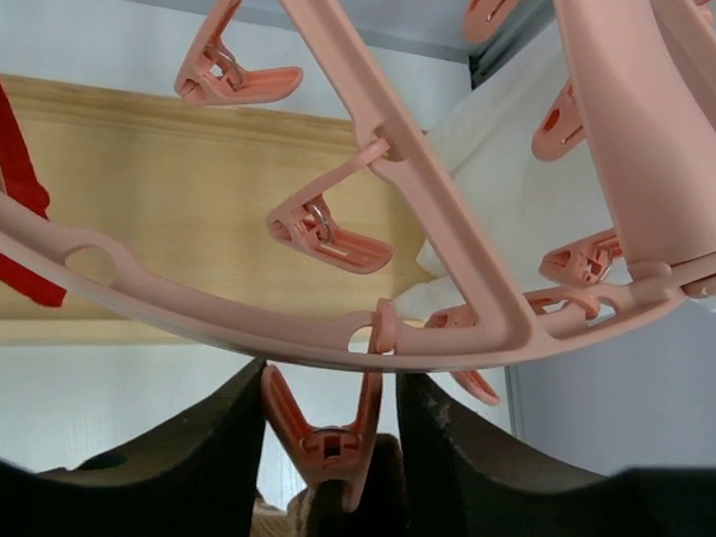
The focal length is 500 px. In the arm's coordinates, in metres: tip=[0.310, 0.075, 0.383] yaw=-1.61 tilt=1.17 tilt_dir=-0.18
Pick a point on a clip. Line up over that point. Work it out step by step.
Clip: at (326, 453)
Going straight down, the gripper lands at: (330, 363)
Offset right in the image ≈ -0.006 m
Offset up in the image ≈ -0.025 m
Image right, in the arm's axes = (cos(yaw), sin(yaw)) = (cos(-1.61), sin(-1.61)) = (-0.039, -0.999)
Image up, in the arm's axes = (-sin(yaw), cos(yaw)) = (0.999, -0.039)
Move = offset right · image right + offset up · image up = -0.006 · (-0.039, -0.999) + (-0.025) · (0.999, -0.039) = (-0.025, 0.007) m
Target = tip + move = (0.310, 0.075) + (-0.025, 0.007) = (0.285, 0.082) m
Distance to move = √((-0.025)² + 0.007²) = 0.026 m
Lined up before the move (within 0.02 m)? 0.026 ≥ 0.02, so no
